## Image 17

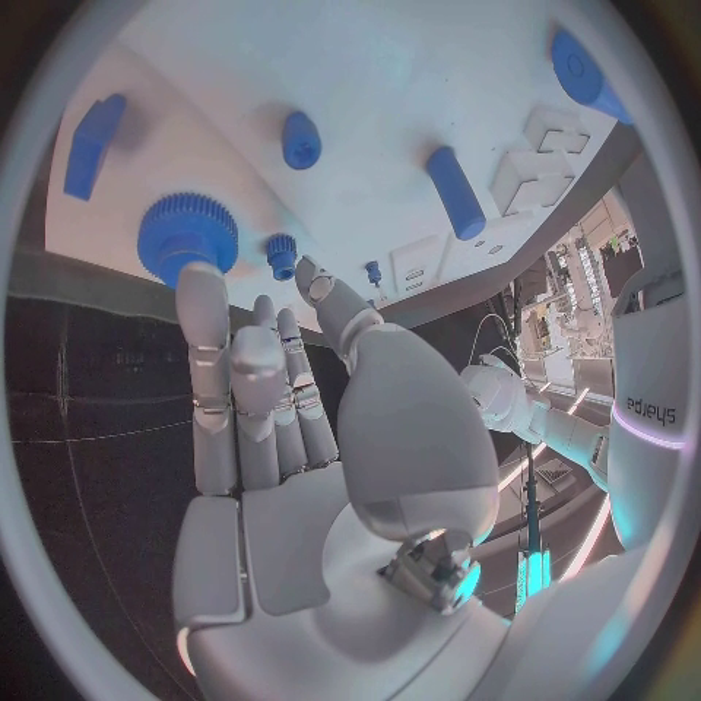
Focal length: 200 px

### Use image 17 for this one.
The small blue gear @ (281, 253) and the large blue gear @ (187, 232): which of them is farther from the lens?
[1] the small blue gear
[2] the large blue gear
[1]

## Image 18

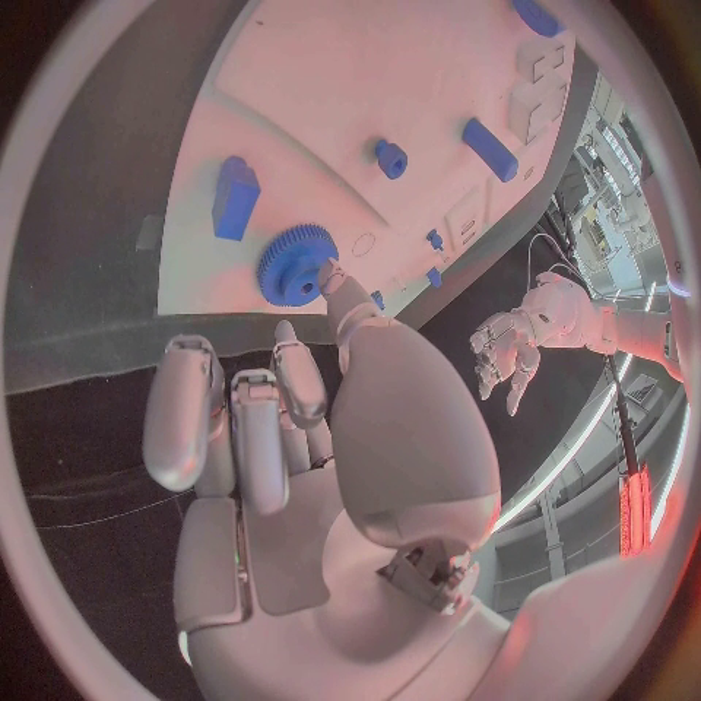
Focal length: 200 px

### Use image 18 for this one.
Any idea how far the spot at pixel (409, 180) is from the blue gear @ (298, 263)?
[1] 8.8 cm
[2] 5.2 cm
[1]

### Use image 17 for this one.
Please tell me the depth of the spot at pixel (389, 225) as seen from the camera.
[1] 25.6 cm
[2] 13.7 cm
[2]

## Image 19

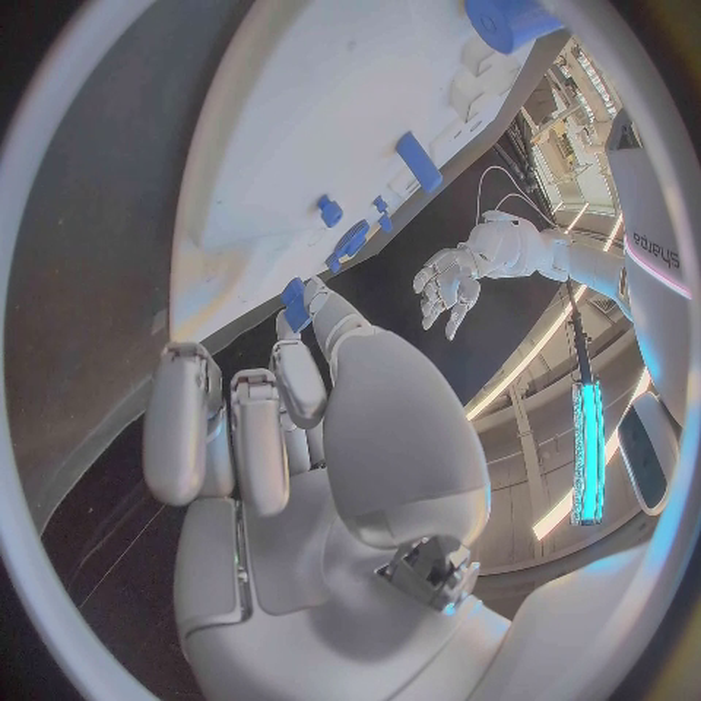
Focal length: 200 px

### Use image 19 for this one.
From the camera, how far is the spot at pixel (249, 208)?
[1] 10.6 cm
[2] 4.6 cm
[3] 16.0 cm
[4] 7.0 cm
[4]

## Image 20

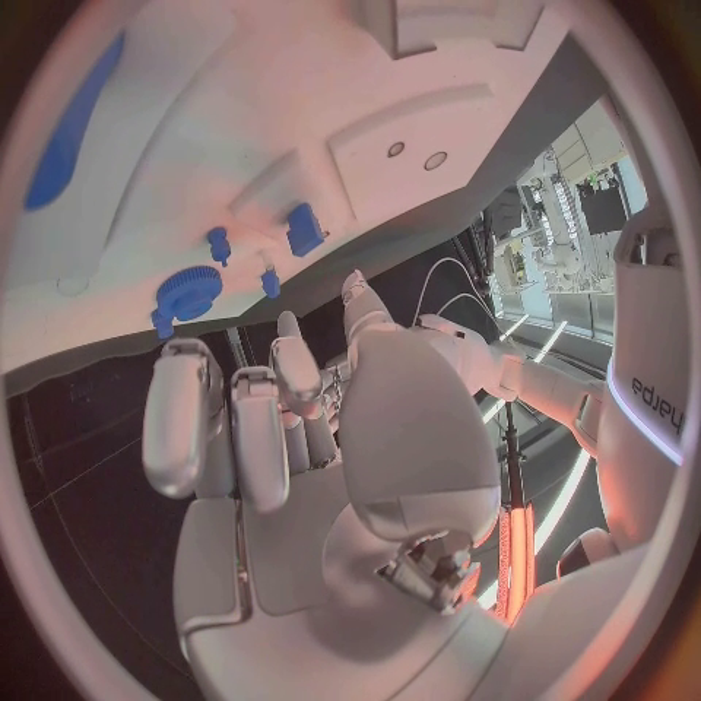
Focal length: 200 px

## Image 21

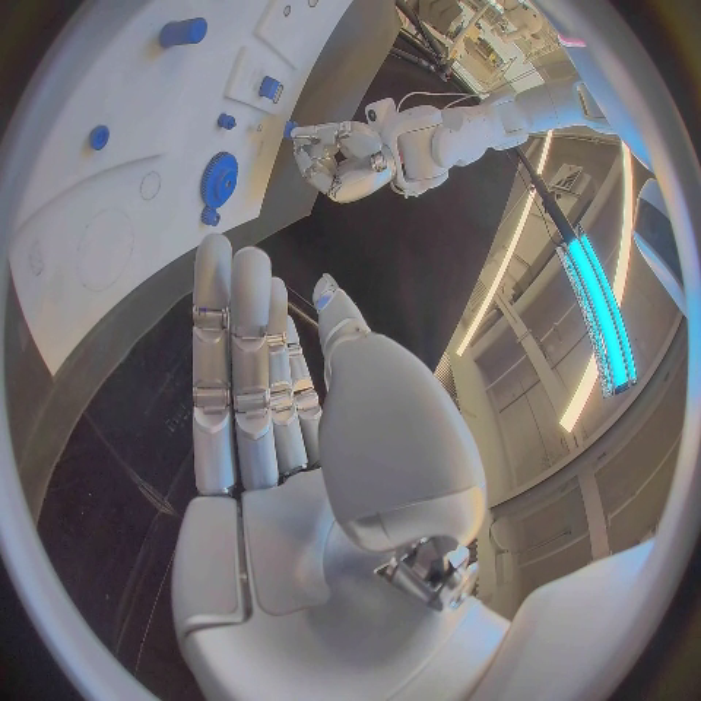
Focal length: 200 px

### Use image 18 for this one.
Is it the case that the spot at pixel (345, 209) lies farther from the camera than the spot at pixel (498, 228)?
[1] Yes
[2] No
[2]

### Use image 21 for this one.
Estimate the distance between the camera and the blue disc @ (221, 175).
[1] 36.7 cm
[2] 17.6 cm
[2]

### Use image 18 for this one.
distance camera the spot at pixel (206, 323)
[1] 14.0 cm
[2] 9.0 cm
[1]

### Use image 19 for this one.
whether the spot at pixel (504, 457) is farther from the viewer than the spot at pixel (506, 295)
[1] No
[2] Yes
[2]

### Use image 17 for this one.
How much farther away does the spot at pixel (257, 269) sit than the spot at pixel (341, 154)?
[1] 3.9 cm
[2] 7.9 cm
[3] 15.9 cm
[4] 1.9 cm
[2]

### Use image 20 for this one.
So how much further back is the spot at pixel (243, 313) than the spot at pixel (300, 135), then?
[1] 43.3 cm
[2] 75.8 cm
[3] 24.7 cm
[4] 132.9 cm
[3]

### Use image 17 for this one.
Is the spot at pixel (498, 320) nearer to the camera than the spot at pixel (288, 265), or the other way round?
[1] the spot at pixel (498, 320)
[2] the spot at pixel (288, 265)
[2]

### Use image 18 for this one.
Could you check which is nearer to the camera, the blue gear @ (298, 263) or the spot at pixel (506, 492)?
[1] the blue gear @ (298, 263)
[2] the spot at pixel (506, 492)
[1]

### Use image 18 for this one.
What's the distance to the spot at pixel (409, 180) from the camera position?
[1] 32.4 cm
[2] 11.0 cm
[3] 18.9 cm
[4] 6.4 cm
[2]

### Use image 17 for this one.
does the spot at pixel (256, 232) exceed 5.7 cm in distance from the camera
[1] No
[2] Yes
[2]

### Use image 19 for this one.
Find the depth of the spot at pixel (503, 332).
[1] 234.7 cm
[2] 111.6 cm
[2]

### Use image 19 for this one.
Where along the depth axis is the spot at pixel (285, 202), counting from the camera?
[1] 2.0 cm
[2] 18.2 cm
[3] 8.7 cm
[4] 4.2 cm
[3]

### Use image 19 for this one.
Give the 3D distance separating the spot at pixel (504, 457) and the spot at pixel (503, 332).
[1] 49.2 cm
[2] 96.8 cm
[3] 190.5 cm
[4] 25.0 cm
[3]

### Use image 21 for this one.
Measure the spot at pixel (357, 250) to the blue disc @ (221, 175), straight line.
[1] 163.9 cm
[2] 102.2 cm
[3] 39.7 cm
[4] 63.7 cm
[2]

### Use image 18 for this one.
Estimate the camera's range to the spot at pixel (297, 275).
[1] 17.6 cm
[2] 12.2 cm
[2]

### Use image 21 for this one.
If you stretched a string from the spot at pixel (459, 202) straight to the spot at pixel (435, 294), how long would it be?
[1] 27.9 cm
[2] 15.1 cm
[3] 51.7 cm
[3]

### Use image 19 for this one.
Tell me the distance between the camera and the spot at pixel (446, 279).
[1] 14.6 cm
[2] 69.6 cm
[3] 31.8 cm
[3]

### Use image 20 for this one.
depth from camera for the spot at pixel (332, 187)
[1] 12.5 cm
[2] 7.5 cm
[1]

